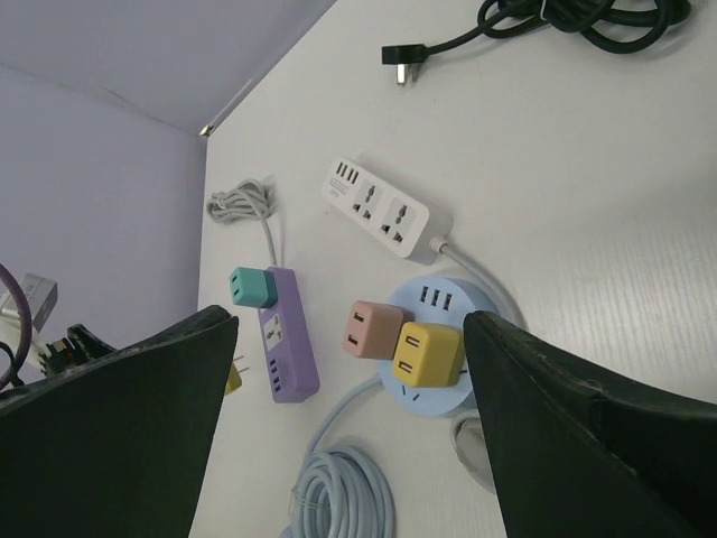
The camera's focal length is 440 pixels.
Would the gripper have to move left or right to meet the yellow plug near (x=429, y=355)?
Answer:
Right.
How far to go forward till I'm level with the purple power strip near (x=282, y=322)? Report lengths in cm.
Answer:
18.6cm.
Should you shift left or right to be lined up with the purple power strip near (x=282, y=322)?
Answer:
Left.
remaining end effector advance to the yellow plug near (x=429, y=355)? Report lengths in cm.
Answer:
5.7cm.
